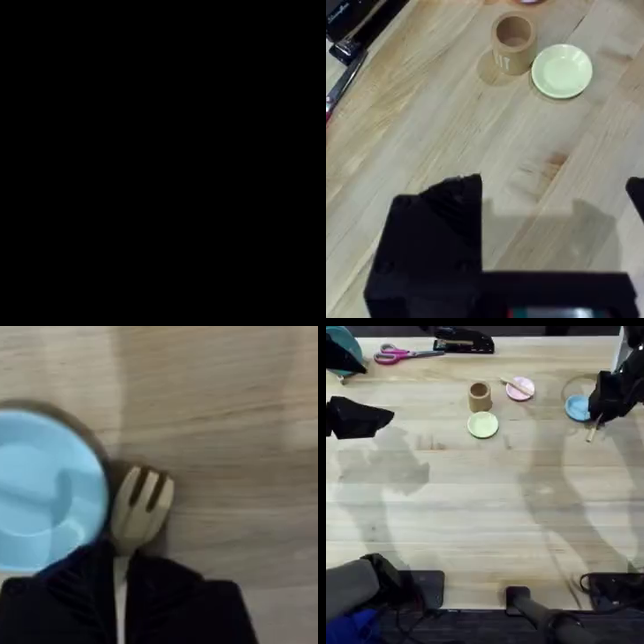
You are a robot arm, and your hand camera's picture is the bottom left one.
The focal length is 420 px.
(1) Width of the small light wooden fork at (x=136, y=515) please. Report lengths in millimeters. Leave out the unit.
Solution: 26
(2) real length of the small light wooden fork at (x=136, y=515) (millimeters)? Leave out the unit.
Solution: 44
